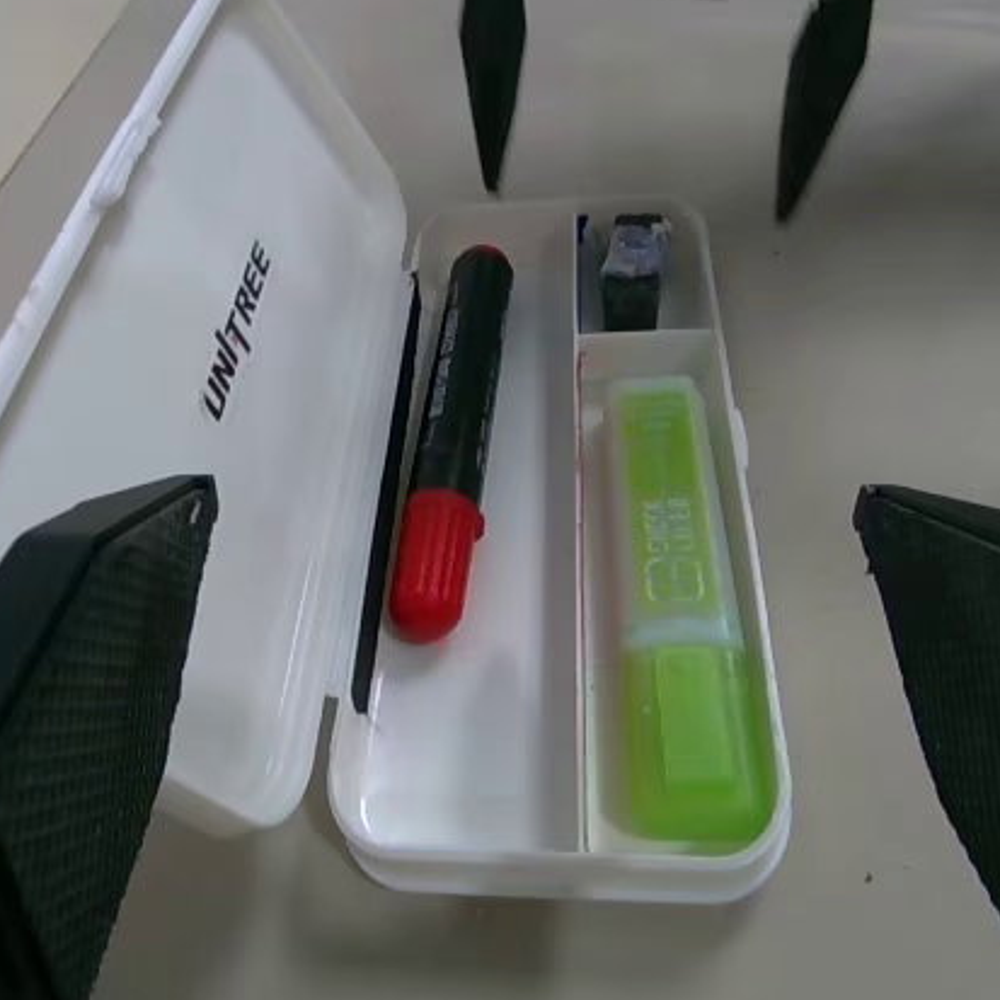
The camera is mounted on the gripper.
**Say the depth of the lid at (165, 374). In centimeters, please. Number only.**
17.6

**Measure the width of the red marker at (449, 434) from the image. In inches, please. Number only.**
0.7

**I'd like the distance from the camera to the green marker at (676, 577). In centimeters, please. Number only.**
20.7

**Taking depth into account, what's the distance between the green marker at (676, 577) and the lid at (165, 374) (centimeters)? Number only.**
11.3

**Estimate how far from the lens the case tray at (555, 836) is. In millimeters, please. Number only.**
176

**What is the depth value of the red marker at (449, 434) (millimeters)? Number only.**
228

